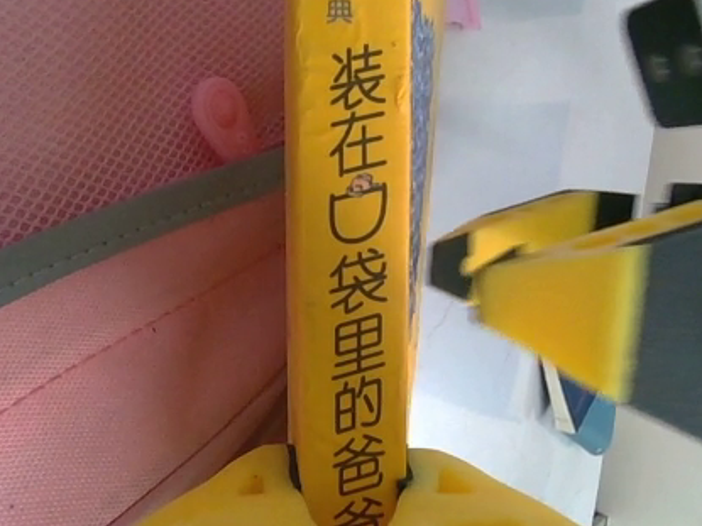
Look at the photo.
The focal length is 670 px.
quick check: the point at (579, 200) or the point at (220, 496) closer to cam? Answer: point at (220, 496)
From the camera, how far is the point at (528, 357) in cm? Digits only. Answer: 49.9
Let me know the depth of the point at (581, 290). Give it in cm. Digits only. Answer: 15.2
What's the extra depth of the point at (587, 465) beyond the point at (516, 484) in cm? Digits only. Answer: 16.3
Depth estimate for the point at (29, 193), please. Give it in cm. Digits only. Answer: 11.2
What's the straight distance from the point at (528, 357) over to the point at (587, 465) in cm? Digits only. Answer: 25.3
